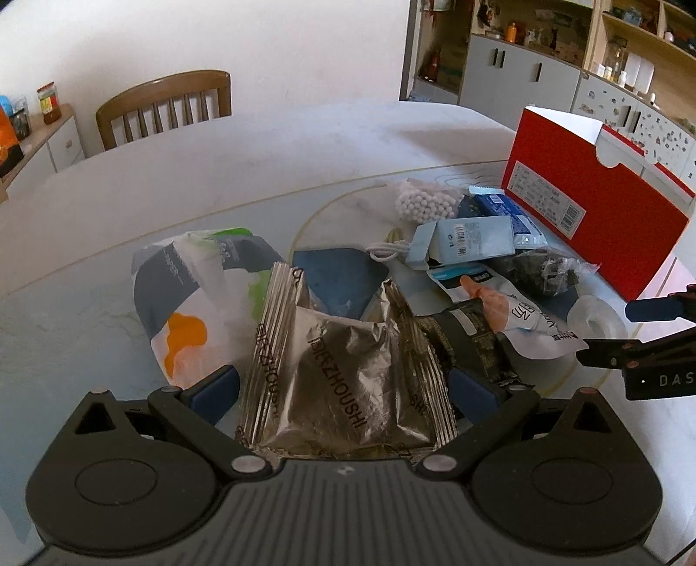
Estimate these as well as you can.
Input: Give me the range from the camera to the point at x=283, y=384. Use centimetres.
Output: 13.3
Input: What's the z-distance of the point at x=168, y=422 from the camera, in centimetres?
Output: 7.4
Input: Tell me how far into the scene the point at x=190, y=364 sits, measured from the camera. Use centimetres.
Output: 14.8
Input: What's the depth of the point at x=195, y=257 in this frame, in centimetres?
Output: 16.2
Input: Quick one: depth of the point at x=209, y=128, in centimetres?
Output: 43.4
